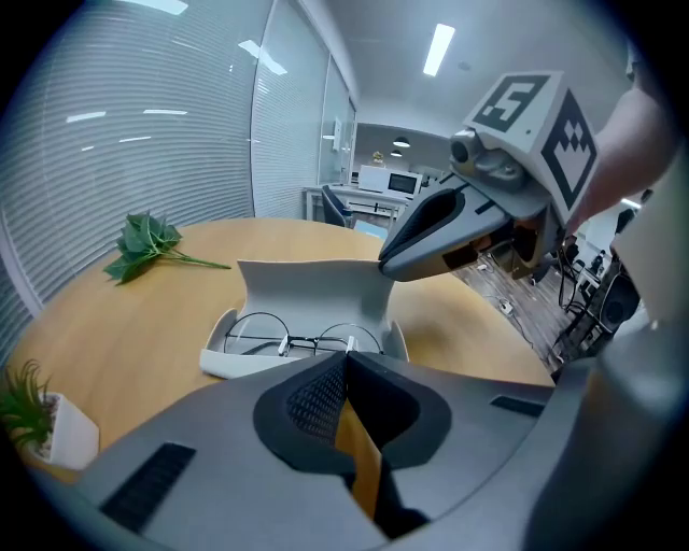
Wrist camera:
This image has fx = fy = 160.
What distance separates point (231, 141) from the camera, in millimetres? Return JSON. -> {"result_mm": 616}
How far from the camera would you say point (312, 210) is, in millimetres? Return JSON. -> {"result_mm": 1660}
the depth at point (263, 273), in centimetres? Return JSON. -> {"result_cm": 15.6}
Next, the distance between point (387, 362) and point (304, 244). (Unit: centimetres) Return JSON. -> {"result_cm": 31.0}
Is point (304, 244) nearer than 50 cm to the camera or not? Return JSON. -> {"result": true}
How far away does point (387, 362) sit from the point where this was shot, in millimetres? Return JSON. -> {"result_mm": 91}
